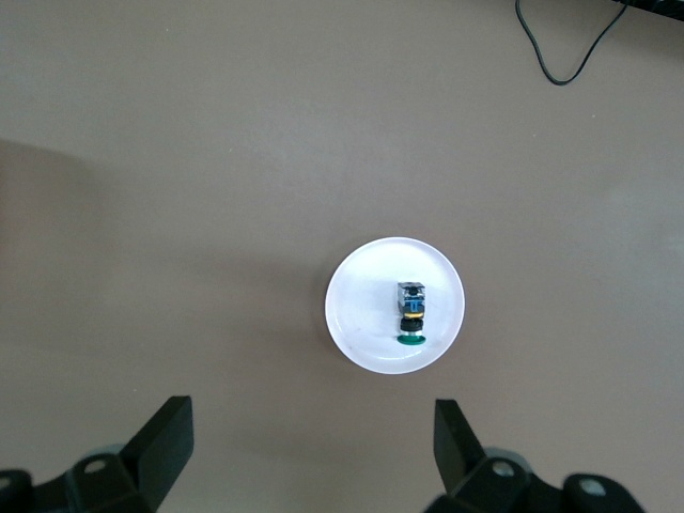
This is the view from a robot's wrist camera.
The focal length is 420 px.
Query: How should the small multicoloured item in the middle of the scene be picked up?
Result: It should be grasped gently by its sides and lifted straight up, so that it does not tip over or come apart.
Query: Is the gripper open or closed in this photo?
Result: The gripper is open, as its two black fingers are held well apart.
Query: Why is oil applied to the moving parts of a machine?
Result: Oil reduces friction between the moving parts, which limits wear and heat.
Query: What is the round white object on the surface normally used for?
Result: Serving or holding food.
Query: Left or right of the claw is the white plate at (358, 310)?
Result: right
